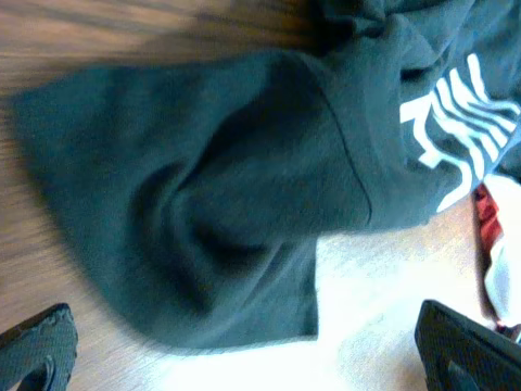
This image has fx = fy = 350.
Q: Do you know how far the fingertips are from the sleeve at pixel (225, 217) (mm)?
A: 54 mm.
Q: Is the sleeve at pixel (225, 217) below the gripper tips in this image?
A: No.
